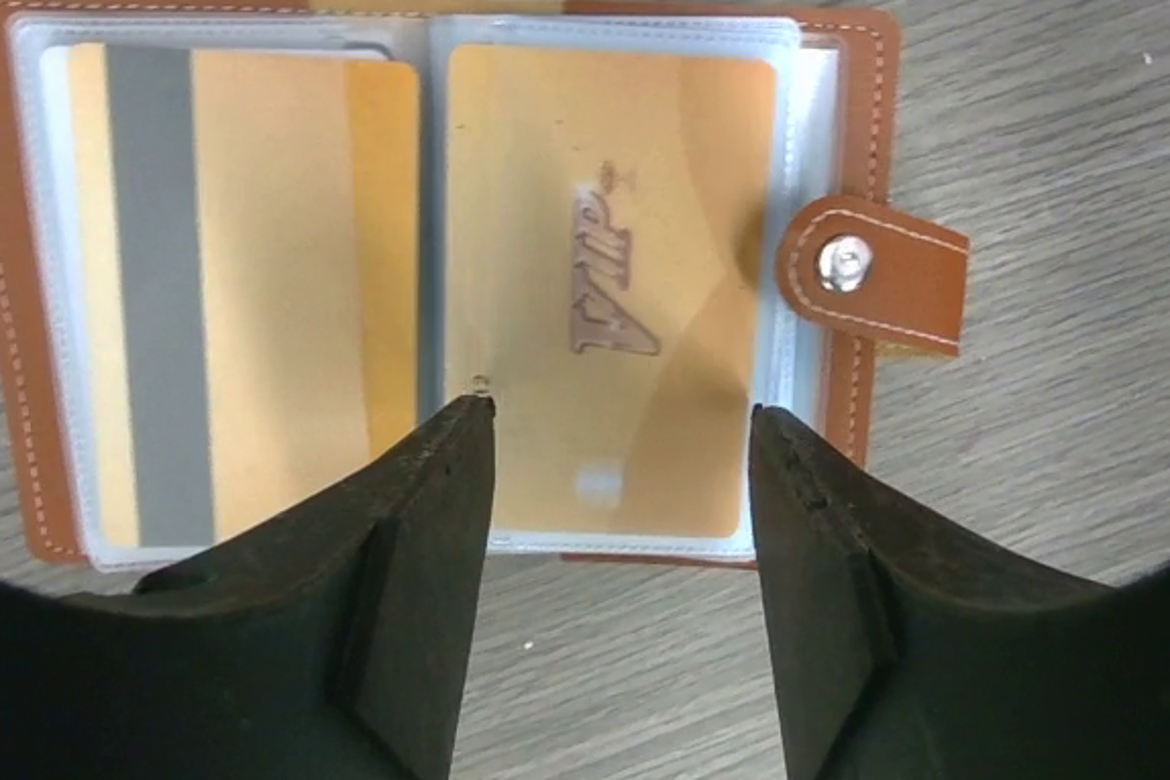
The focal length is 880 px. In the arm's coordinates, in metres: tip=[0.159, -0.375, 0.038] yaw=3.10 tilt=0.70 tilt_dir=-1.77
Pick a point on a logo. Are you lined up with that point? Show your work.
Logo: pixel (604, 326)
Spot straight below the gripper: (612, 414)
Gap right in the image ~ -0.002 m
Gap up in the image ~ 0.016 m
Image right, in the arm's axes = (cos(yaw), sin(yaw)) = (cos(3.10), sin(3.10)) = (-0.999, 0.042)
Image up, in the arm's axes = (-sin(yaw), cos(yaw)) = (-0.042, -0.999)
Move = gap right * image right + gap up * image up = -0.002 * (-0.999, 0.042) + 0.016 * (-0.042, -0.999) = (0.001, -0.016) m
Goal = tip + move = (0.159, -0.375) + (0.001, -0.016) = (0.160, -0.391) m
Distance to move = sqrt(0.001**2 + (-0.016)**2) = 0.016 m
Lined up (within 0.02 m)? 0.016 < 0.02, so yes
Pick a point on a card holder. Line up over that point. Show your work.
Card holder: pixel (329, 324)
Spot straight below the gripper: (612, 414)
Gap right in the image ~ -0.048 m
Gap up in the image ~ 0.017 m
Image right, in the arm's axes = (cos(yaw), sin(yaw)) = (cos(3.10), sin(3.10)) = (-0.999, 0.042)
Image up, in the arm's axes = (-sin(yaw), cos(yaw)) = (-0.042, -0.999)
Move = gap right * image right + gap up * image up = -0.048 * (-0.999, 0.042) + 0.017 * (-0.042, -0.999) = (0.047, -0.019) m
Goal = tip + move = (0.159, -0.375) + (0.047, -0.019) = (0.206, -0.394) m
Distance to move = sqrt(0.047**2 + (-0.019)**2) = 0.051 m
Lined up before moving (within 0.02 m)? 0.051 >= 0.02, so no
